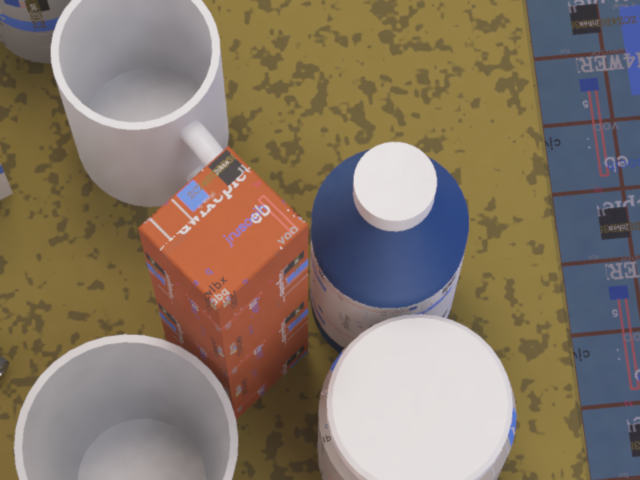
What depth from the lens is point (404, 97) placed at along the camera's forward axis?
38.12 inches

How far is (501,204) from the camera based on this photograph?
3.131ft

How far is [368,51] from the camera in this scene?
97.5 centimetres

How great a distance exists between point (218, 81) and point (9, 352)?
15.6 centimetres

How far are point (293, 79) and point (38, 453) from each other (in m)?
0.217

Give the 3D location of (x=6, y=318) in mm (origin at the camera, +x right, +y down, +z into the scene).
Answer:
(-135, 34, 938)

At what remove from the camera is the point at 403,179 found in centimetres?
78.7

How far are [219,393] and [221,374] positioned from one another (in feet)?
0.054

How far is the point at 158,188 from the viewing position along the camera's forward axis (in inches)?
36.58

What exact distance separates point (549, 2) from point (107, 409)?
97.8 cm

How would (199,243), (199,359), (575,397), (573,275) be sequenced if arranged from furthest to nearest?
1. (573,275)
2. (575,397)
3. (199,359)
4. (199,243)

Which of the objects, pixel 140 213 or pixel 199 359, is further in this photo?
pixel 140 213

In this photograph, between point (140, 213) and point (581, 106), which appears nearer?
point (140, 213)

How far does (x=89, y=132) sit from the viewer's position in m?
0.878

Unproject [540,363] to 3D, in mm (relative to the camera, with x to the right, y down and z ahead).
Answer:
(95, 53, 934)

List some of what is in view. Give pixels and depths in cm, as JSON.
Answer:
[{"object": "bottle", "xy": [384, 241], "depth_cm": 80.4}, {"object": "box", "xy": [231, 277], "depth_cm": 74.9}]

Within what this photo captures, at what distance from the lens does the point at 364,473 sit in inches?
32.23

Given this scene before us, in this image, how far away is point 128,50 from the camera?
3.101 ft
